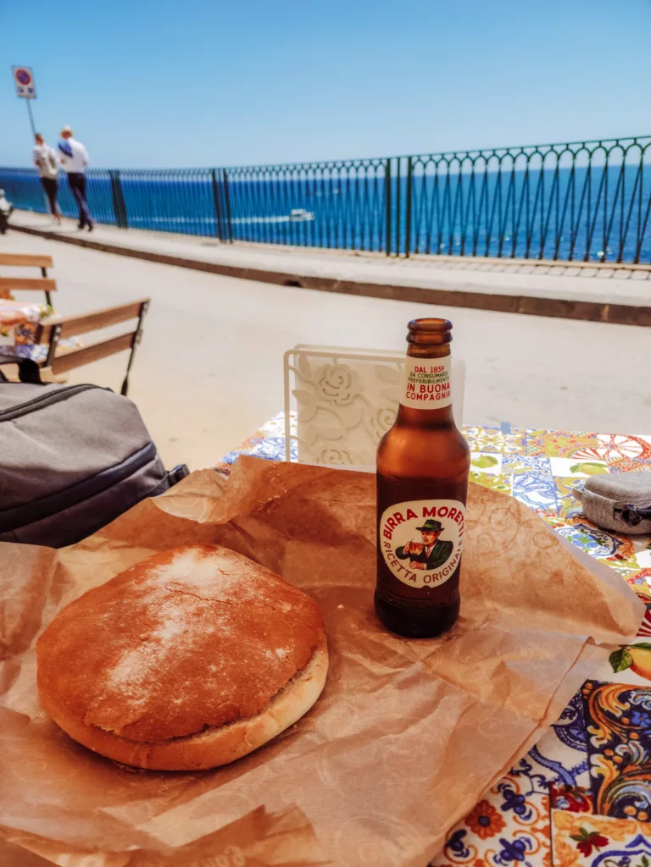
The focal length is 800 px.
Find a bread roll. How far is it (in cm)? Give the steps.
Location: (182, 659)
Opposite edges: (39, 686), (323, 637)
Span in the image = √((323 - 39)² + (686 - 637)²) = 288 px
Physical span ≈ 18.8 cm
Distance from the camera = focal length · physical span / span in the image = 800 · 18.8 / 288 = 52.2 cm
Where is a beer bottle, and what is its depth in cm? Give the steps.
Location: (422, 494)
Opposite edges: (414, 637), (430, 319)
Span in the image = √((430 - 414)² + (637 - 319)²) = 318 px
Physical span ≈ 21.3 cm
Distance from the camera = focal length · physical span / span in the image = 800 · 21.3 / 318 = 53.6 cm
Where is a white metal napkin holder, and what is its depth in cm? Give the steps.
Location: (347, 401)
Opposite edges: (286, 417), (464, 372)
Span in the image = √((464 - 286)² + (417 - 372)²) = 184 px
Physical span ≈ 16.4 cm
Distance from the camera = focal length · physical span / span in the image = 800 · 16.4 / 184 = 71.3 cm
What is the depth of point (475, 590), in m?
0.587
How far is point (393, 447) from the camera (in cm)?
54.2
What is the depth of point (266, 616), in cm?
55.0
